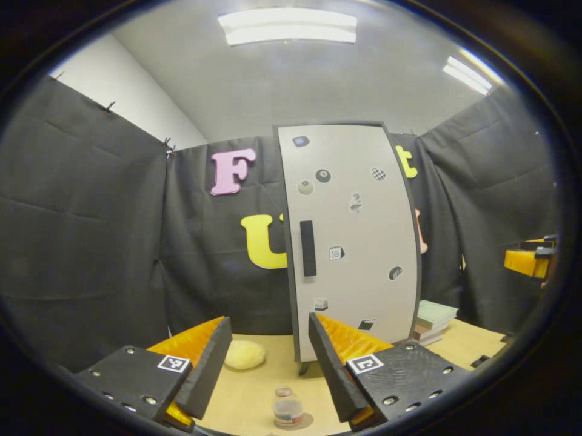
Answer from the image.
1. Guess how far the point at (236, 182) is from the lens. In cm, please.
About 112.6 centimetres.
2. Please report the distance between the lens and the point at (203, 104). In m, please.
1.908 metres or so.
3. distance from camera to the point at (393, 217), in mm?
Around 525 millimetres.
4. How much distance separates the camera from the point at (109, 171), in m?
That's 0.640 metres.
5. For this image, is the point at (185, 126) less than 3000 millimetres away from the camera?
yes
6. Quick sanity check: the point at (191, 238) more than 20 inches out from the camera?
yes
